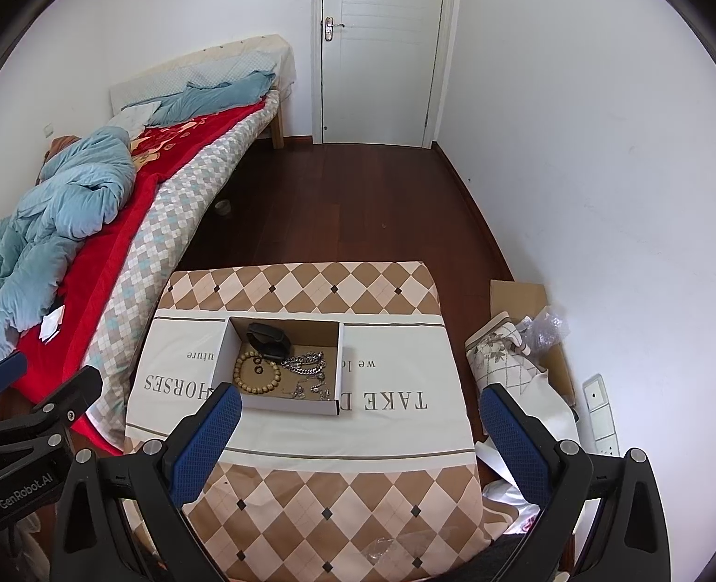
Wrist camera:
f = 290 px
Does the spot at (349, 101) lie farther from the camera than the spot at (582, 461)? Yes
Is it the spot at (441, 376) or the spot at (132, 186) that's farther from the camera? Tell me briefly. The spot at (132, 186).
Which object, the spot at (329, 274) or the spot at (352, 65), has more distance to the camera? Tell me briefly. the spot at (352, 65)
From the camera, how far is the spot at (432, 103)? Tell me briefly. Estimated at 1788mm.
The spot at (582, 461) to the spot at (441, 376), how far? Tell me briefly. Around 406mm, point to point.
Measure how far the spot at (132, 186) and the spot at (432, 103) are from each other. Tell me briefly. approx 2015mm
